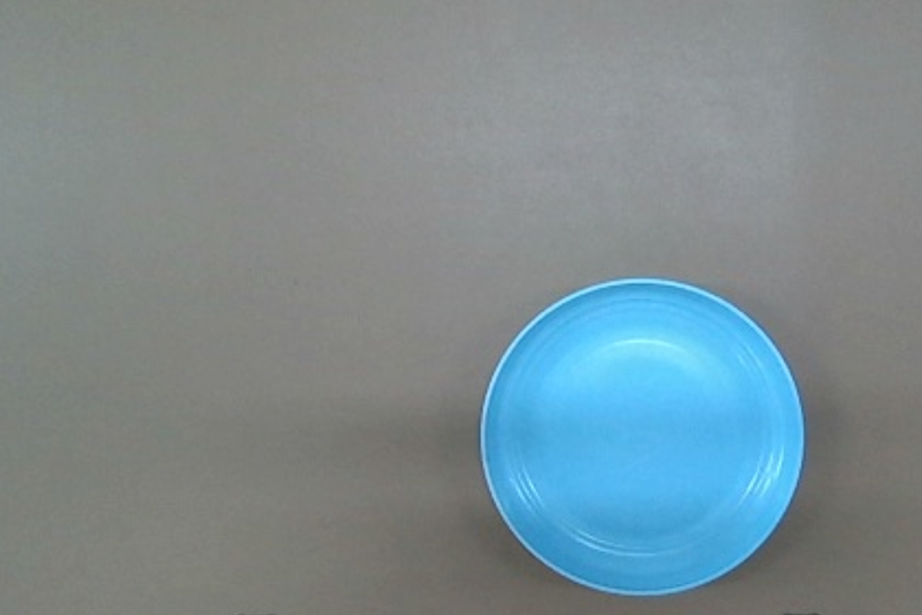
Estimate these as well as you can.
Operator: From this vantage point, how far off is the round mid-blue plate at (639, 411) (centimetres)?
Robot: 53.4 centimetres
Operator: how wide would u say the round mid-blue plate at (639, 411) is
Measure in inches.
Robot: 7.6 inches
